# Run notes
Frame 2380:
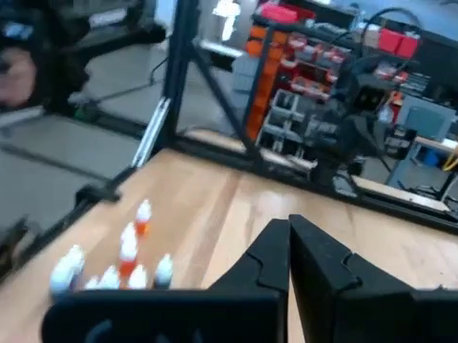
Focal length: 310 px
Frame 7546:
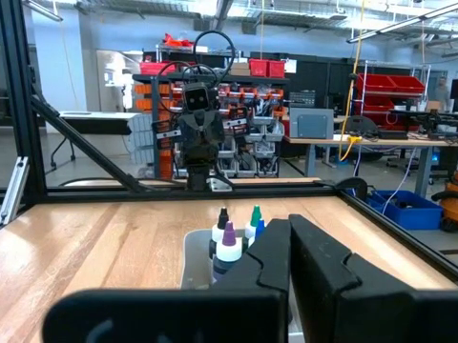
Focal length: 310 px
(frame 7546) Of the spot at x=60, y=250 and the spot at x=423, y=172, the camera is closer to the spot at x=60, y=250.
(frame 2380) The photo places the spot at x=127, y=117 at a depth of seven hundred forty-one millimetres.
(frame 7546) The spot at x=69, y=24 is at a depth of four thousand eight hundred fourteen millimetres.
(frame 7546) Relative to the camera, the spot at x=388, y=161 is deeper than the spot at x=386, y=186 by one thousand two hundred eighty millimetres.
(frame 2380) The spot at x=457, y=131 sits two thousand one hundred thirty millimetres from the camera.
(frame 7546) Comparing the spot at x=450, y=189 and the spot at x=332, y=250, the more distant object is the spot at x=450, y=189.
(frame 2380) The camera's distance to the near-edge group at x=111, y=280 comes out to three hundred three millimetres.
